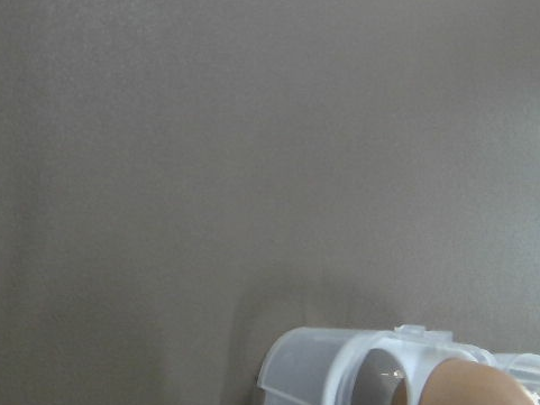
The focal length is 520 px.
What's the extra depth of pixel (519,235) beyond pixel (173,71)?
A. 98 millimetres
B. 57 millimetres
C. 282 millimetres
D. 166 millimetres
Answer: D
Which object has the greater depth, pixel (492,77) or pixel (138,97)?
A. pixel (138,97)
B. pixel (492,77)
Answer: B
How far apart, point to point, are pixel (492,77) and pixel (329,172)?
A. 54 millimetres
B. 166 millimetres
C. 31 millimetres
D. 95 millimetres
Answer: B
For pixel (193,172) and pixel (366,172), which is farther from the camera?
A. pixel (193,172)
B. pixel (366,172)
Answer: B
how far between pixel (138,97) and pixel (366,172)
A. 78 millimetres
B. 112 millimetres
C. 158 millimetres
Answer: B
